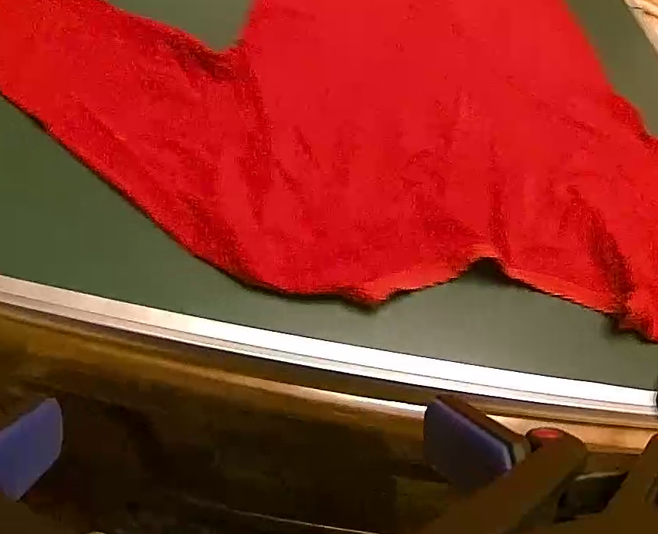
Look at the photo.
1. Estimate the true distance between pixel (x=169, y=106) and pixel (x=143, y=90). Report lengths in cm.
They're about 2.4 cm apart.
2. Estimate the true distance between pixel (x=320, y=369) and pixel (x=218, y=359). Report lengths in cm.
They're about 4.7 cm apart.
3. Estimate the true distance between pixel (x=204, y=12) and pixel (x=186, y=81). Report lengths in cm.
They're about 9.8 cm apart.
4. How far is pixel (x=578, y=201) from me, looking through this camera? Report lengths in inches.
13.9 in, roughly.
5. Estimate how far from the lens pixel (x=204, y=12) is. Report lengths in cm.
About 41.7 cm from the camera.
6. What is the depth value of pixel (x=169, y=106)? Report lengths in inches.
I'd estimate 13.4 in.
